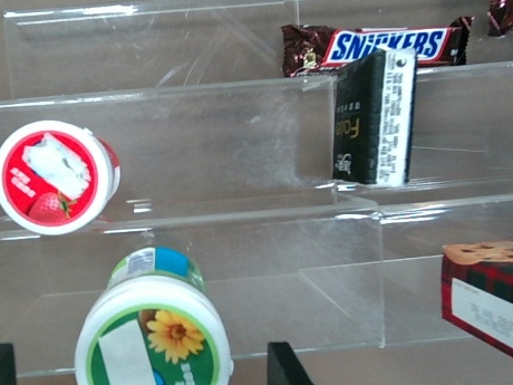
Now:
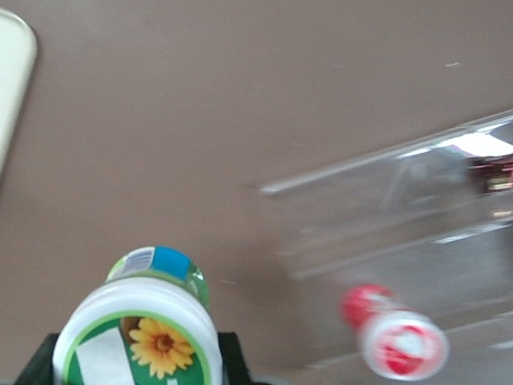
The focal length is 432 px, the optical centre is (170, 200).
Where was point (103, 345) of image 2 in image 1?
moved
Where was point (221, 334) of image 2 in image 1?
on the gripper
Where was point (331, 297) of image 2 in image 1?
hidden
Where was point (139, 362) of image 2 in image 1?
moved
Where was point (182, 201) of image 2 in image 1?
out of view
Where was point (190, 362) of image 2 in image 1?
moved
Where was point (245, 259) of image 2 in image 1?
out of view
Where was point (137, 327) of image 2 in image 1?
moved
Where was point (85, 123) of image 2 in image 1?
out of view
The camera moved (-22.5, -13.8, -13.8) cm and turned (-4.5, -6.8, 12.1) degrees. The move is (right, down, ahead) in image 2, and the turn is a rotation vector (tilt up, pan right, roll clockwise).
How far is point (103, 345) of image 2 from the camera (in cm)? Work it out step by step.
Match in image 1: it moved, so can't triangulate
Depth ≈ 13.1 cm
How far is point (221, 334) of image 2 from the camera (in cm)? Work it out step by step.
Match in image 1: it moves with the camera, so can't triangulate
Depth ≈ 13.9 cm
